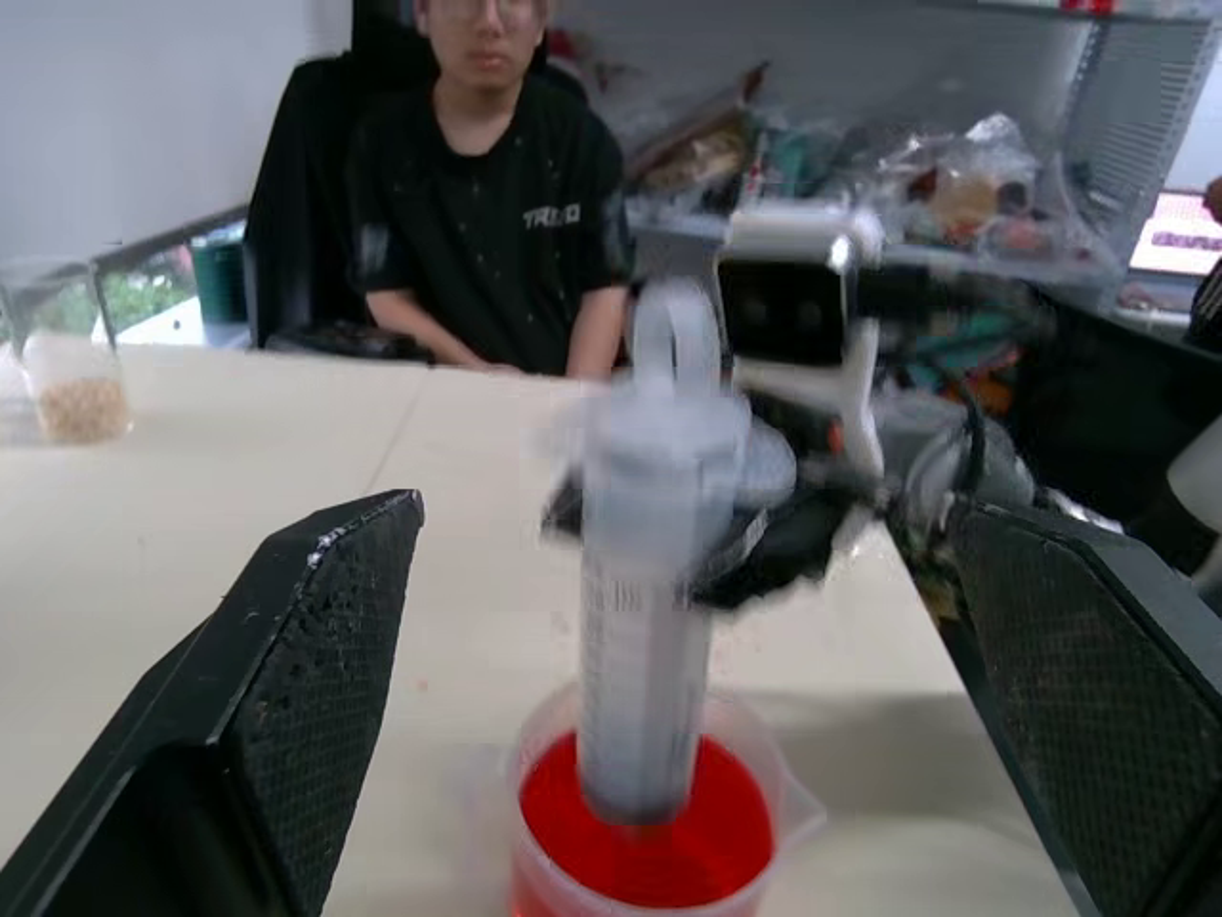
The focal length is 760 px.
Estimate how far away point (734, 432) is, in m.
0.16
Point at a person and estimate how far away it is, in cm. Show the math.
Position in the image: (487, 172)
Endpoints: (346, 190), (617, 190)
Apparent span = 617 − 346 = 271 px
Real span ≈ 38.9 cm
Distance from the camera = focal length × real span / apparent span = 760 × 38.9 / 271 = 109.1 cm
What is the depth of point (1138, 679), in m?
0.07
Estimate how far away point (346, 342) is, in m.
0.97
